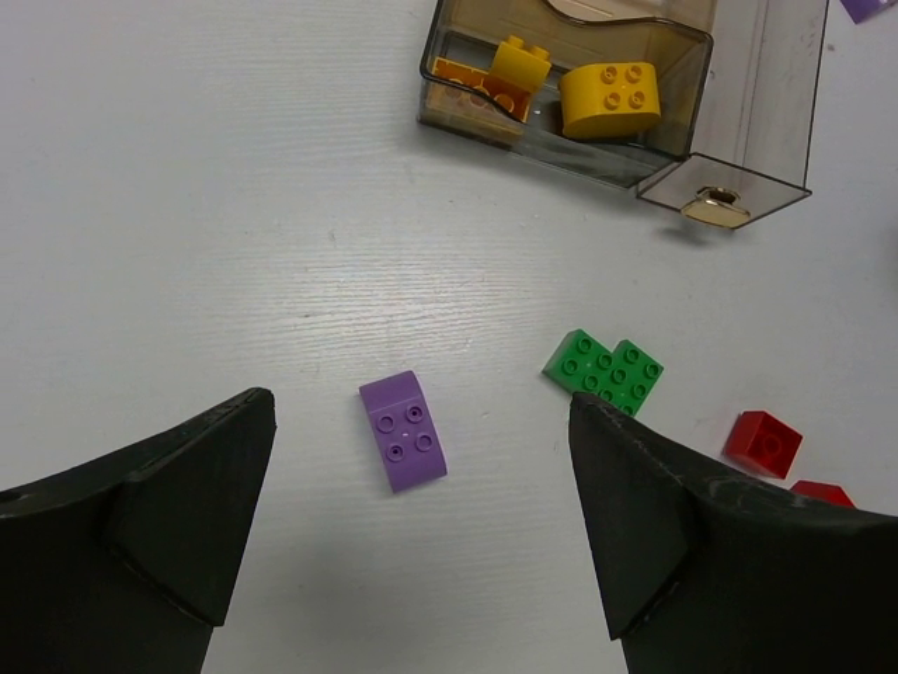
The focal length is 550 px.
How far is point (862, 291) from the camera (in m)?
0.394
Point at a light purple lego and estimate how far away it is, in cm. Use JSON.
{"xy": [394, 400], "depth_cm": 29.3}
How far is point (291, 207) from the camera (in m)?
0.339
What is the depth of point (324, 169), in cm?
34.5
